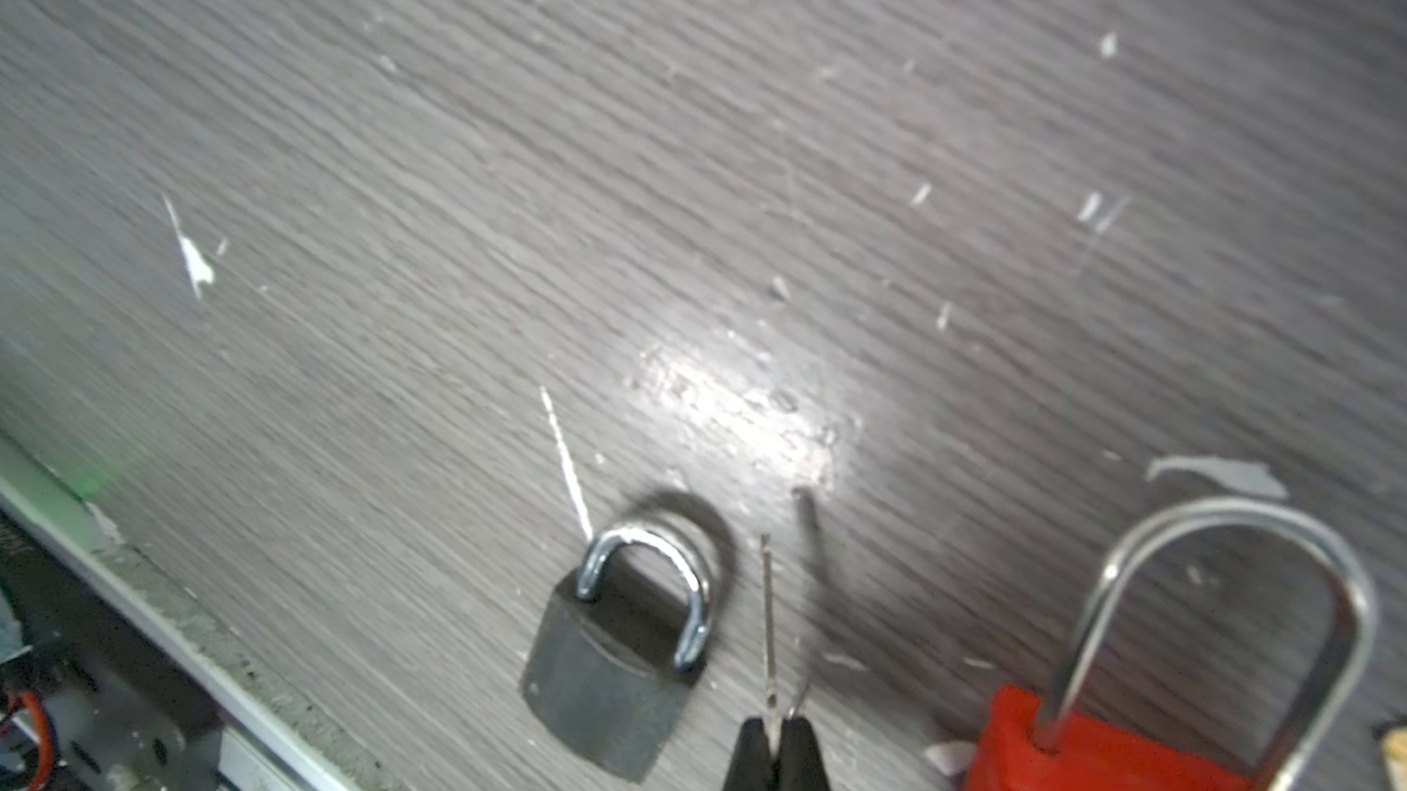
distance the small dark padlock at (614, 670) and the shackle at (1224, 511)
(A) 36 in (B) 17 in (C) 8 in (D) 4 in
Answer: (D)
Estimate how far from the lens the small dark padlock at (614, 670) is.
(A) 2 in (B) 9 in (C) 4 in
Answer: (C)
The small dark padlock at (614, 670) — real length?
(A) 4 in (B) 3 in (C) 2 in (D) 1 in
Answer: (C)
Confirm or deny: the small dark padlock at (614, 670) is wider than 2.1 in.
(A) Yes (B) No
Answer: (B)
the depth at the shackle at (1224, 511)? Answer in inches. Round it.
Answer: 3 in
